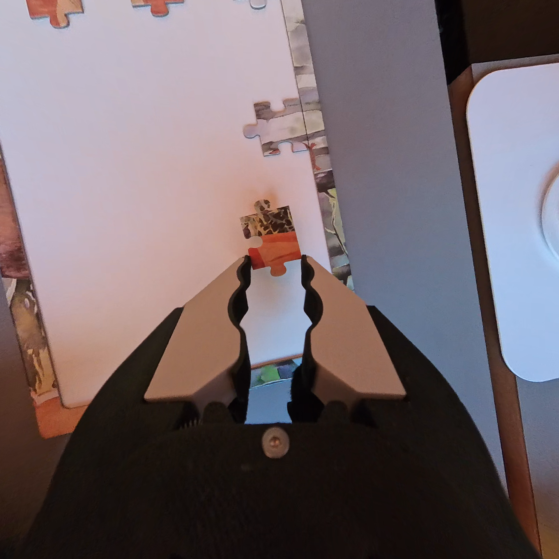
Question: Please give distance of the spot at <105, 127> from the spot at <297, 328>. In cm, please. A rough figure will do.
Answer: 18 centimetres

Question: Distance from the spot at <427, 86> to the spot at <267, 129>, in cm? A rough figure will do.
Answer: Around 12 centimetres, point to point.

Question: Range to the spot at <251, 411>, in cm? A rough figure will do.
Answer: That's 16 centimetres.

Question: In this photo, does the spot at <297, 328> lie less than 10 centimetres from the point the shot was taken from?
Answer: no

